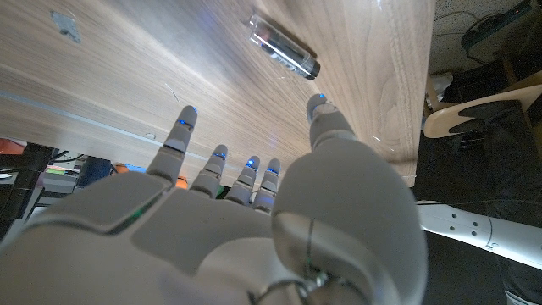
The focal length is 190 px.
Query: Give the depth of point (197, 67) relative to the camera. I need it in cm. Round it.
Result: 21 cm
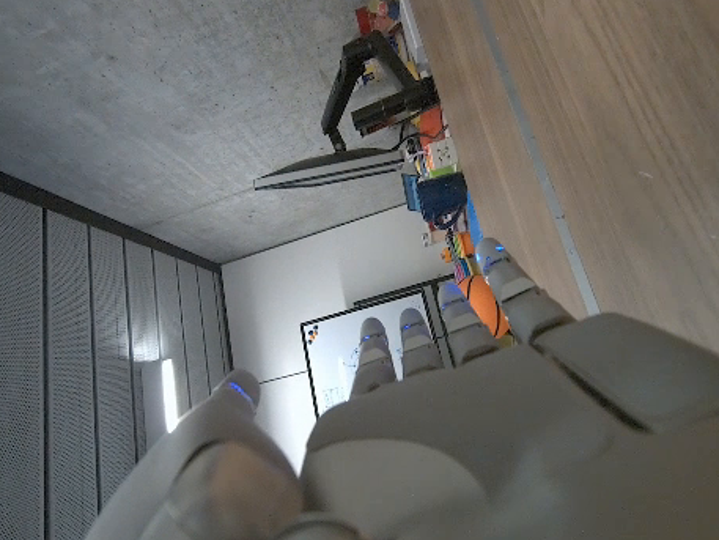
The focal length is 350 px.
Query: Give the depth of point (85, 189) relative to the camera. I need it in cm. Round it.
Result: 151 cm
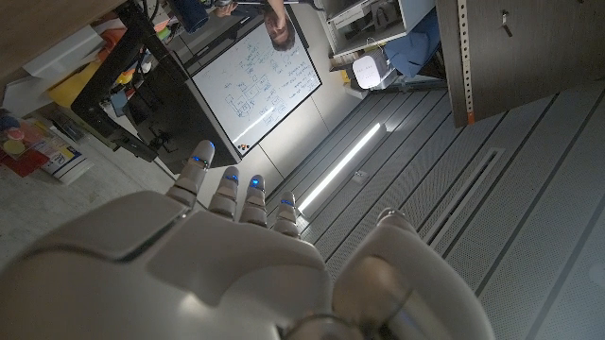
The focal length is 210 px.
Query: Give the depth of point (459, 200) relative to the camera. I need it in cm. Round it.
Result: 141 cm
